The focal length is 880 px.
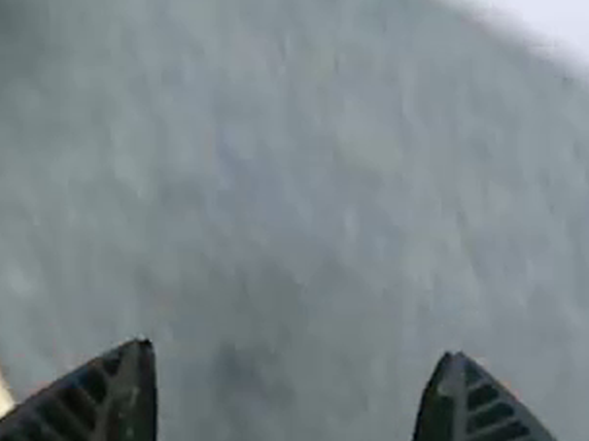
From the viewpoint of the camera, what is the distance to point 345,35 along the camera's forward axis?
15.48 inches

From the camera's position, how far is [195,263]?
32.5cm

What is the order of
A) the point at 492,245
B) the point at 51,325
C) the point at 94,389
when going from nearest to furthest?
the point at 94,389 < the point at 51,325 < the point at 492,245

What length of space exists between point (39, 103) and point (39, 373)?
0.097m

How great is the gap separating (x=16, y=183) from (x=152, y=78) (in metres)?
0.071

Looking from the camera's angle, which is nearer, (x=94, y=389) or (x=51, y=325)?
(x=94, y=389)

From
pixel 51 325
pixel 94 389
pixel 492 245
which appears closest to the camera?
pixel 94 389

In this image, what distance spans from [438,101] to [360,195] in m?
0.068

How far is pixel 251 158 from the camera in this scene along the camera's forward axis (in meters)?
0.350

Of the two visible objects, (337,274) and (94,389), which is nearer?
(94,389)

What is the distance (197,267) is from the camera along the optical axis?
1.066 ft

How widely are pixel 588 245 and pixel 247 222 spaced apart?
0.577 feet

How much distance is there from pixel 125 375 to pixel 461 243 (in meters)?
0.287

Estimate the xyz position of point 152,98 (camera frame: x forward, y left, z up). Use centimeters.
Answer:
(33.5, 5.5, 4.7)

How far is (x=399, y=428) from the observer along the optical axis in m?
0.350

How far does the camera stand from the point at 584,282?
1.377ft

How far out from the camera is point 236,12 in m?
0.367

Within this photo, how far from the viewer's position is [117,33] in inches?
13.22

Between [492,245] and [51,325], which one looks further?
[492,245]

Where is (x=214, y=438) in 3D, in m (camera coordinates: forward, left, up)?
(0.311, 0.028, -0.077)

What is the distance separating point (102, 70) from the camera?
327 millimetres

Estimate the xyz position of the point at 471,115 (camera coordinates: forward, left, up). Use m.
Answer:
(0.415, -0.080, 0.048)

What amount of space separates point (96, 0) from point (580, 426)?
269 millimetres
